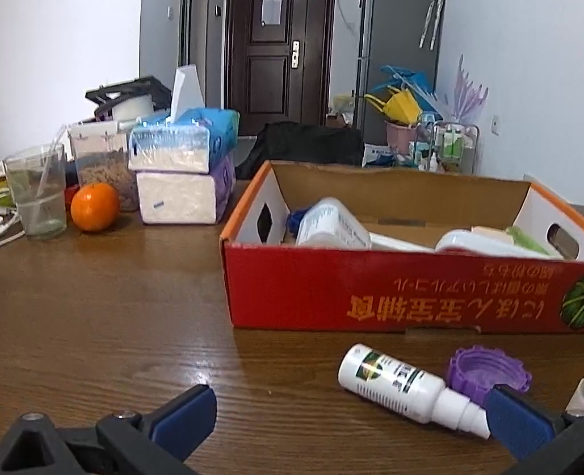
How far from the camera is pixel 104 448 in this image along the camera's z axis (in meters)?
0.082

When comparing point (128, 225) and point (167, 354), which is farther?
point (128, 225)

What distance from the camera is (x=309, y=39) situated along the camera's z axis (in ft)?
14.255

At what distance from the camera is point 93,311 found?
0.336 m

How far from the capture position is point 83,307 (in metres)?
0.340

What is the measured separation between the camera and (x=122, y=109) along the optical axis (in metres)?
0.523

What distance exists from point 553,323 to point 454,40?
102.60 inches

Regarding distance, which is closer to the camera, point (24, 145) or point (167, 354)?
point (167, 354)

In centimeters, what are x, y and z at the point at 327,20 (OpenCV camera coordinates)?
(31.6, -239.4, 424.1)

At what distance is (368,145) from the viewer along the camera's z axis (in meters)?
3.106

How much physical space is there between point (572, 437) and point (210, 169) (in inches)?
17.90

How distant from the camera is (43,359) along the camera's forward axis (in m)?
0.276

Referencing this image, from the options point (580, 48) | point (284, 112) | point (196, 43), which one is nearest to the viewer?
point (580, 48)

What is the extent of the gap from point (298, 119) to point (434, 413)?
472.8 cm

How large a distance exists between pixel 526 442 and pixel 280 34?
15.883 feet

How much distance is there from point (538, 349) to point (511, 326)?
0.029 m

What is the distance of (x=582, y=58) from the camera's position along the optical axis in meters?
1.051

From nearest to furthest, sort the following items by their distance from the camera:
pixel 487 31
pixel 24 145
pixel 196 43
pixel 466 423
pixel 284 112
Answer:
pixel 466 423 < pixel 487 31 < pixel 24 145 < pixel 196 43 < pixel 284 112

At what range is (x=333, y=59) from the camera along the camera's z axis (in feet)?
14.450

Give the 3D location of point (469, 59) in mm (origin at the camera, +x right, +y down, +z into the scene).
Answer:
(960, -1033, 2106)

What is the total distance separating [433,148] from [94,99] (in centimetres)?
179.9

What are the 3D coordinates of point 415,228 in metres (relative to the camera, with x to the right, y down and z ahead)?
(0.147, -0.013, 0.494)

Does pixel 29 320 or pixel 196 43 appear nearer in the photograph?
pixel 29 320
